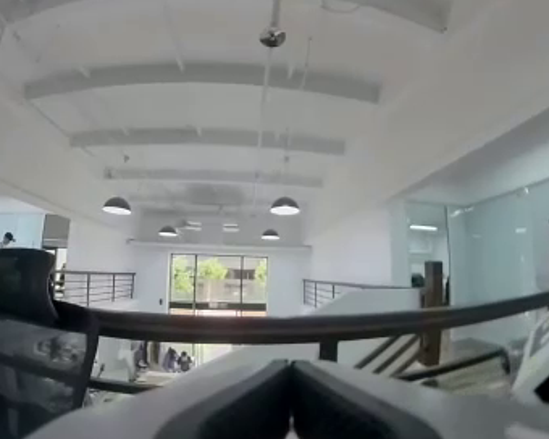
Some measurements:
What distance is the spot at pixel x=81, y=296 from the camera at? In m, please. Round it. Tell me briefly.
Approximately 4.4 metres.
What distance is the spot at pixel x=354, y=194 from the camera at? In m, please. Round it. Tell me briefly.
Approximately 4.3 metres.
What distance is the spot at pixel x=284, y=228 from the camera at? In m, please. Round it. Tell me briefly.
Approximately 6.0 metres.
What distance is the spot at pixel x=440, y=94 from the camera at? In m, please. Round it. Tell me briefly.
Approximately 2.2 metres.
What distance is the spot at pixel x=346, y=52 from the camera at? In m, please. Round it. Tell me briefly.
Approximately 2.6 metres.
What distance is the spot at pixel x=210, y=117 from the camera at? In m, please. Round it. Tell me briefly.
Approximately 3.9 metres.
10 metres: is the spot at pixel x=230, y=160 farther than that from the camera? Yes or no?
no
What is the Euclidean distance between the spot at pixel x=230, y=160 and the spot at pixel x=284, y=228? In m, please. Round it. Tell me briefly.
Around 2.1 metres.
